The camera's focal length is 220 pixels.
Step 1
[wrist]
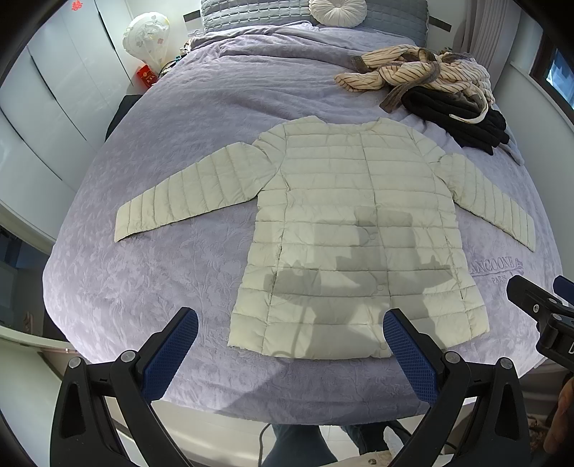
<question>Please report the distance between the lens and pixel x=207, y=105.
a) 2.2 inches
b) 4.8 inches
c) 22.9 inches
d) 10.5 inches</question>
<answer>c)</answer>
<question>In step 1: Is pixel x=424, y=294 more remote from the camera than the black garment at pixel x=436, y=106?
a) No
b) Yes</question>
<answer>a)</answer>
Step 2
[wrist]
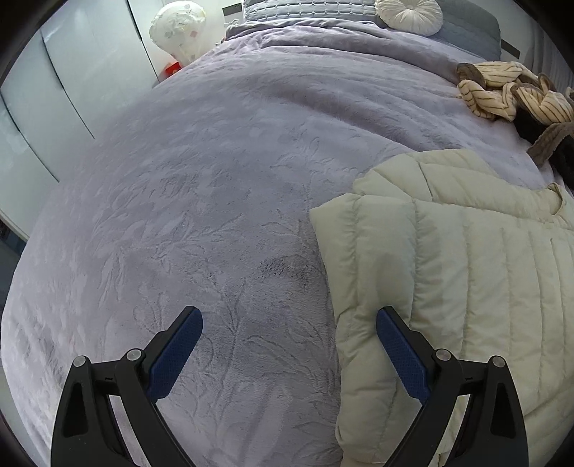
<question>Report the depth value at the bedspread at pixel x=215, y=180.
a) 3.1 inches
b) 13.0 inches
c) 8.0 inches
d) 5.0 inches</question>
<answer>c)</answer>
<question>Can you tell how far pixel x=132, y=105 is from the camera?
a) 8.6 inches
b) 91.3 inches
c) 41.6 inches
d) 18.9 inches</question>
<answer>d)</answer>
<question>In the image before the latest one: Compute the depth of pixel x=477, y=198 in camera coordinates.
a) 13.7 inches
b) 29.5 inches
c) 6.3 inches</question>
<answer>a)</answer>
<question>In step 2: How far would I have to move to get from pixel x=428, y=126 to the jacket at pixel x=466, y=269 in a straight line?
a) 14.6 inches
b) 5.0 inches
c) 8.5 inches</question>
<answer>c)</answer>
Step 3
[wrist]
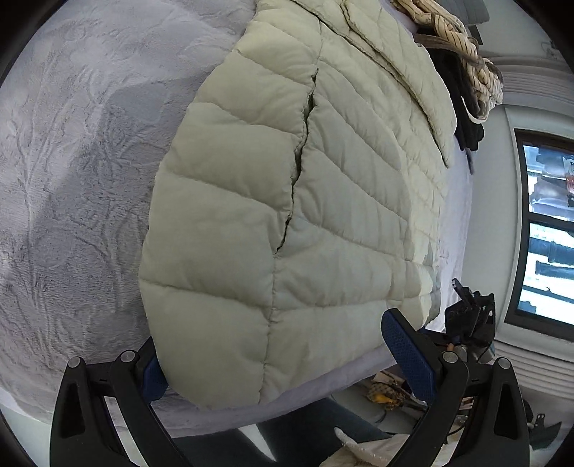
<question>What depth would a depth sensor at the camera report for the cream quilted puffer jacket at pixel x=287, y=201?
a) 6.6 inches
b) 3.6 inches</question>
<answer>b)</answer>
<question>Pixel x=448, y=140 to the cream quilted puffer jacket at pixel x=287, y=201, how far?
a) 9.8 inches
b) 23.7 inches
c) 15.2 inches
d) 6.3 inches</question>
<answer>c)</answer>
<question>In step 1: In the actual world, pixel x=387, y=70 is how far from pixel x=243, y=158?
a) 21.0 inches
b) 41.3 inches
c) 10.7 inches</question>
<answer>a)</answer>
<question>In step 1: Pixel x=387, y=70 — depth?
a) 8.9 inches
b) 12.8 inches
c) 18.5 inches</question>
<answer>c)</answer>
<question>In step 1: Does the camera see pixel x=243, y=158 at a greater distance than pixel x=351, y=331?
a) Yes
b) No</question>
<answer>a)</answer>
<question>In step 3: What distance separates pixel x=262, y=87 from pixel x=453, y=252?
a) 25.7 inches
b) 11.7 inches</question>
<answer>a)</answer>
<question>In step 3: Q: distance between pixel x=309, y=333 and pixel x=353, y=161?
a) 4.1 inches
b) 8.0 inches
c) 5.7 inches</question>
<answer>a)</answer>
